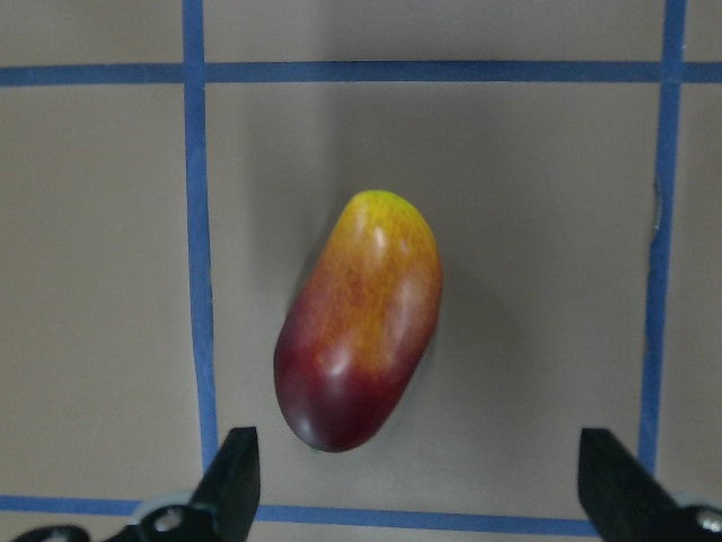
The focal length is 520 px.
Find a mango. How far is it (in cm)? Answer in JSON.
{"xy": [358, 321], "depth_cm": 23.1}
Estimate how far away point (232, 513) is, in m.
0.12
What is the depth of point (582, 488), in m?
0.14
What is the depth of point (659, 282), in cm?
27.1
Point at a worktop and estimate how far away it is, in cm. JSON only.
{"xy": [540, 282], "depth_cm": 27.4}
